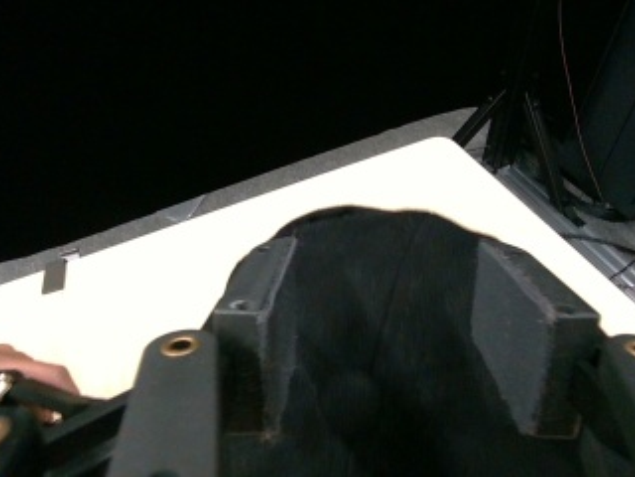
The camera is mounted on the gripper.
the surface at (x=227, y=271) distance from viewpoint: 47 centimeters
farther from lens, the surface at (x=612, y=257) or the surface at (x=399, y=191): the surface at (x=612, y=257)
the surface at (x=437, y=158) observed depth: 54 centimeters
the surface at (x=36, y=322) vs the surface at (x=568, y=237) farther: the surface at (x=568, y=237)
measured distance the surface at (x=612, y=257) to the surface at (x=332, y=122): 90 centimeters
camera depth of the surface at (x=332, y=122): 118 centimeters
